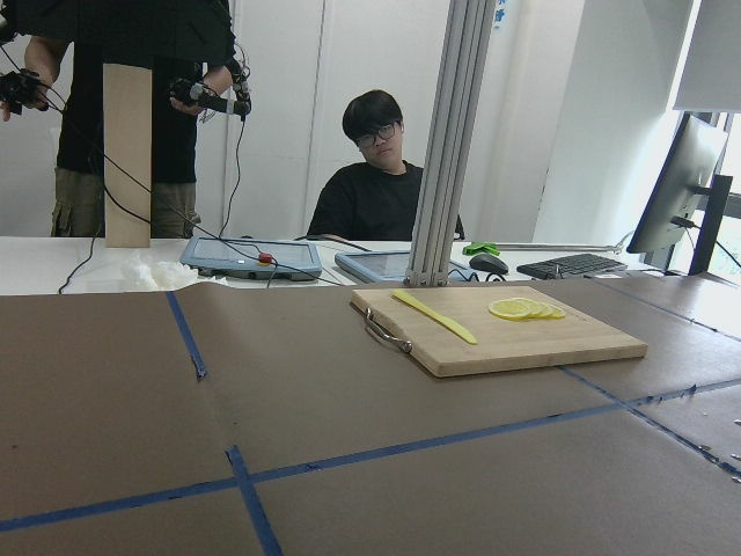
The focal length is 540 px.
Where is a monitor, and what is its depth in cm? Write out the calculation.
Pixel: (698, 144)
Opposite edges: (654, 250), (707, 124)
Size in the image = √((707 - 654)² + (250 - 124)²) = 137 px
Actual size ≈ 30.9 cm
Depth = focal length · actual size / size in the image = 540 · 30.9 / 137 = 121.8 cm
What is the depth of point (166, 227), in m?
1.603
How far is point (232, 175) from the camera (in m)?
2.581
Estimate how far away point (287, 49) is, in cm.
252.3
